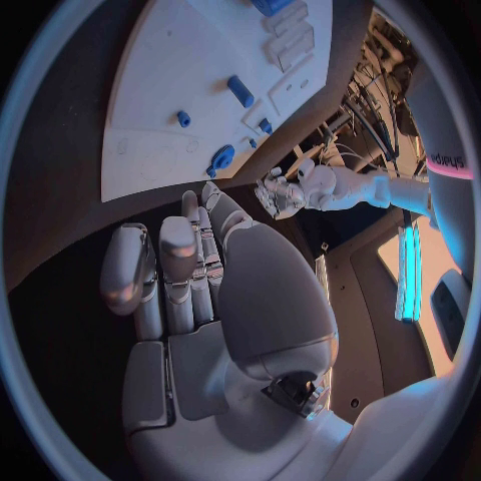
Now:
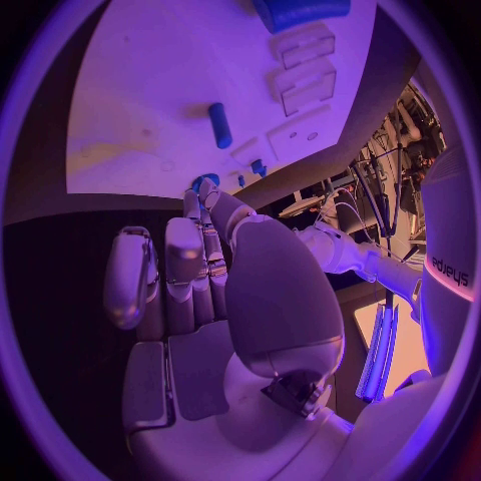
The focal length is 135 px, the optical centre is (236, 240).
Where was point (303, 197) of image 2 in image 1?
[304, 151]
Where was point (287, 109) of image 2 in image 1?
[283, 66]
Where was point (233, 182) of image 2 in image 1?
[246, 147]
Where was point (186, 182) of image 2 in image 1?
[207, 160]
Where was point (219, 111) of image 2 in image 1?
[237, 81]
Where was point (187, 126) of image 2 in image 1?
[210, 102]
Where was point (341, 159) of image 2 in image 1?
[332, 98]
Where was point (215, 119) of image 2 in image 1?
[236, 87]
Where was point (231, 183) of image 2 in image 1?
[245, 148]
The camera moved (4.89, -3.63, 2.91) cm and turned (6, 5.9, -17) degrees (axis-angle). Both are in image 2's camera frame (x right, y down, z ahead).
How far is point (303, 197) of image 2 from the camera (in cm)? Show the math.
Same point in image 1: (304, 151)
Lens distortion: too large to triangulate
Depth ≈ 164.2 cm
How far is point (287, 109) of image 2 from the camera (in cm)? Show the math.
Same point in image 1: (283, 66)
Lens distortion: too large to triangulate
Depth ≈ 12.4 cm
